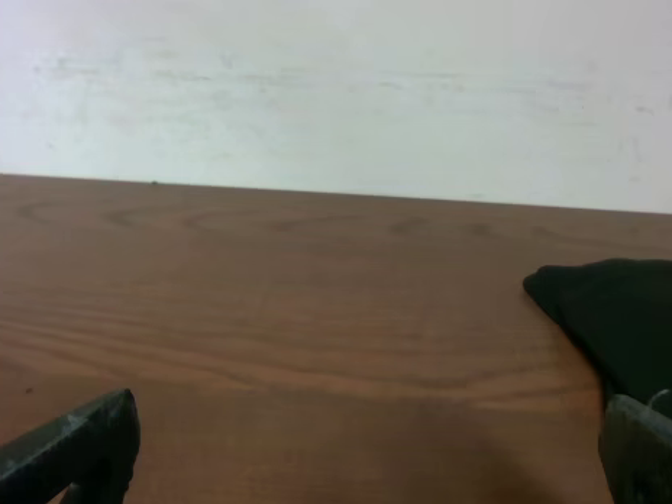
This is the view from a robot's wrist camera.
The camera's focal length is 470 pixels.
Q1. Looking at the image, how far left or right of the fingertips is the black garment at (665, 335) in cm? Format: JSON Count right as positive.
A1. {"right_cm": 22}

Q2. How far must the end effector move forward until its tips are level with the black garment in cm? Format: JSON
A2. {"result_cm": 23}

